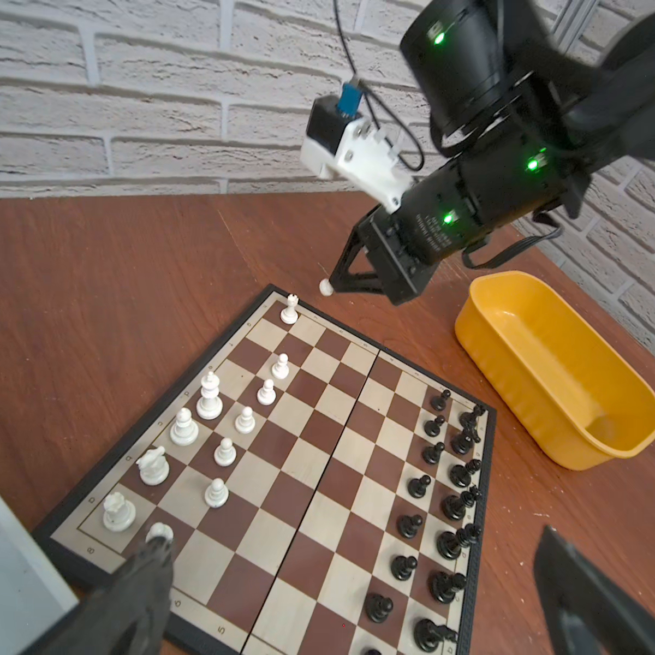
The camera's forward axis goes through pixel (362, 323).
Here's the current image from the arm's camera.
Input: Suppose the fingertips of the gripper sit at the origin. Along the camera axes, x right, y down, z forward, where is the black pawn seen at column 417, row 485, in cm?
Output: [5.4, 6.5, 22.2]
